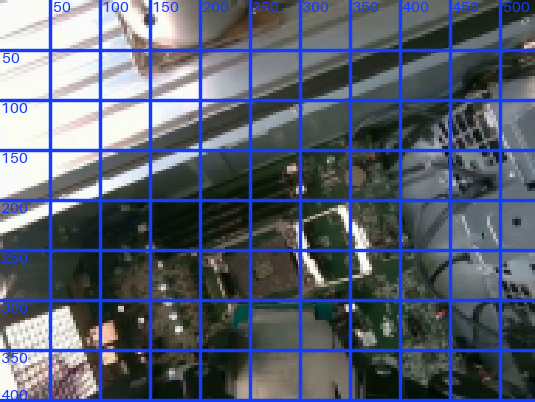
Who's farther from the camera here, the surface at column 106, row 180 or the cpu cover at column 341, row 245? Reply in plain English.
The cpu cover at column 341, row 245, I'd say.
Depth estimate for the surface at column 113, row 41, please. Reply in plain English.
38.7 cm from the camera.
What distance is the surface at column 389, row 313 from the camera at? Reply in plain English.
I'd estimate 33.3 cm.
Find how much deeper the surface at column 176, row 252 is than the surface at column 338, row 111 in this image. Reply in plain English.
Close to 7.7 cm.
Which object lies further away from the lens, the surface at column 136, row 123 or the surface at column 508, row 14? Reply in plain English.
The farther one is the surface at column 136, row 123.
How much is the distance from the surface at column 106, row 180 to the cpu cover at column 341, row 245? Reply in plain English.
roughly 22.1 cm
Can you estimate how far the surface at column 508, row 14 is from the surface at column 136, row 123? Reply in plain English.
The distance is about 32.3 cm.
